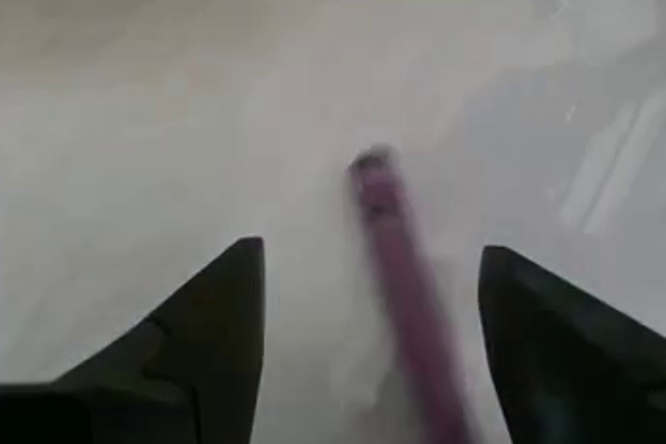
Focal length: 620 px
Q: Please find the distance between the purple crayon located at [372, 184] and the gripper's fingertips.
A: 31 millimetres
